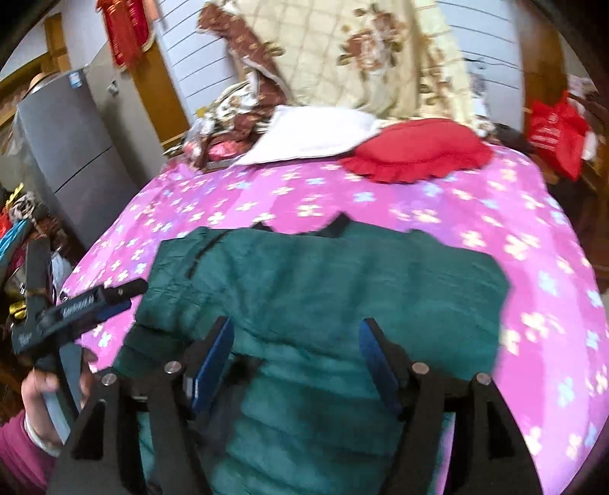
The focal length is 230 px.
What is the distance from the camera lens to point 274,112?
2.665 feet

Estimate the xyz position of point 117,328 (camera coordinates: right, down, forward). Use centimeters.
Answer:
(-35.2, 13.6, 35.2)

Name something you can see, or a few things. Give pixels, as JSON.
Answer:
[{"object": "magenta sleeve", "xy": [19, 453]}]

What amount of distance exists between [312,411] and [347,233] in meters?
0.236

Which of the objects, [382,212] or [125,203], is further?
[125,203]

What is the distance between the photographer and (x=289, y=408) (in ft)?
0.610

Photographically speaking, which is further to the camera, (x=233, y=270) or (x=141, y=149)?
(x=141, y=149)

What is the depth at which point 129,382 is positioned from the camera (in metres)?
0.065

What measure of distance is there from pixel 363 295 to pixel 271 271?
0.110 metres

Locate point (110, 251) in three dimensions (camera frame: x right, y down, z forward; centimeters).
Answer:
(-61.3, -2.8, 60.2)

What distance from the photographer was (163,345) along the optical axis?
264mm

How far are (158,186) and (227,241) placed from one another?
78.0cm

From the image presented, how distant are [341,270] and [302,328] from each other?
75 millimetres

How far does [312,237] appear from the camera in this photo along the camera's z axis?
288 millimetres

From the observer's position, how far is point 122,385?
0.201 feet

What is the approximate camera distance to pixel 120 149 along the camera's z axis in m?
1.379

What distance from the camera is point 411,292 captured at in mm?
215

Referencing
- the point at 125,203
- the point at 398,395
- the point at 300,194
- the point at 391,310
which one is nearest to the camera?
the point at 398,395
